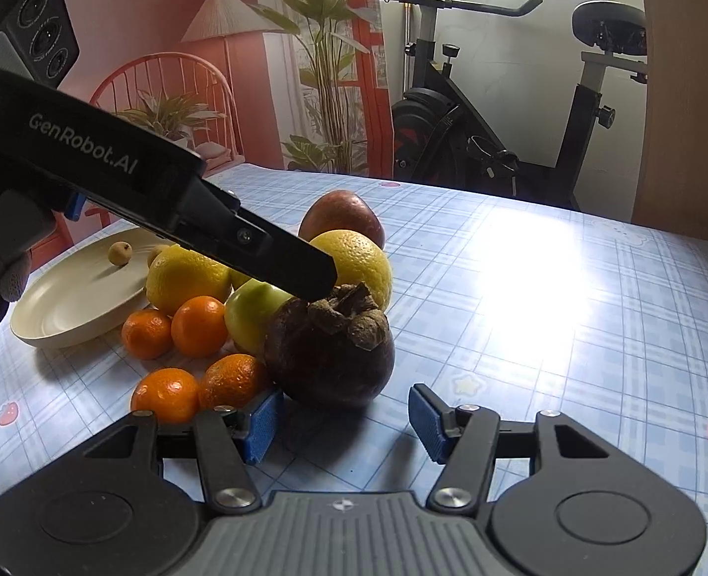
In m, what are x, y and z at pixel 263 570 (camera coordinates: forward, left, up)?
(0.039, 0.012, -0.039)

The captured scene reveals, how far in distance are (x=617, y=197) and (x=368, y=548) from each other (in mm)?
1291

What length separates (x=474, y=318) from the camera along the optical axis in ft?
0.77

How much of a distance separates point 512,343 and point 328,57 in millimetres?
1075

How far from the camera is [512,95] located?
1159 millimetres

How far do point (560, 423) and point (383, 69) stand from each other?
4.116ft

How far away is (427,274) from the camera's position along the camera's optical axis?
0.29 m

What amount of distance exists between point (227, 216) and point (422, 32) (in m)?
1.27

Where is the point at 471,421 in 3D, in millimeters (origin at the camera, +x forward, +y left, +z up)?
(90, -31, -35)

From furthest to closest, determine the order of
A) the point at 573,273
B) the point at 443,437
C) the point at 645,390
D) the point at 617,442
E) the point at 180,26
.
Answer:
1. the point at 180,26
2. the point at 573,273
3. the point at 645,390
4. the point at 617,442
5. the point at 443,437

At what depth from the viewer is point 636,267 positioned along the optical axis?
0.868ft

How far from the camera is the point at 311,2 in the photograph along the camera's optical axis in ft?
2.83

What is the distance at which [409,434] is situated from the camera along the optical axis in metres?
0.17

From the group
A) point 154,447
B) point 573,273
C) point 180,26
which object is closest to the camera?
point 154,447

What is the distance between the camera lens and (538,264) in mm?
284

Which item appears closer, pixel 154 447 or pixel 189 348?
pixel 154 447

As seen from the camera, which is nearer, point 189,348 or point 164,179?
point 164,179

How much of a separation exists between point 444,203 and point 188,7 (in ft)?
2.92

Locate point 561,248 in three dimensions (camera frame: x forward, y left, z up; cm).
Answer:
(30.3, -19.1, 3.7)

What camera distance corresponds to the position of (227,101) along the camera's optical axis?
0.90 m

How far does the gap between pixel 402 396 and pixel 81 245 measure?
1.737 feet

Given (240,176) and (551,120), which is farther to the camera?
(551,120)

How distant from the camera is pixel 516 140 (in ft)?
4.03
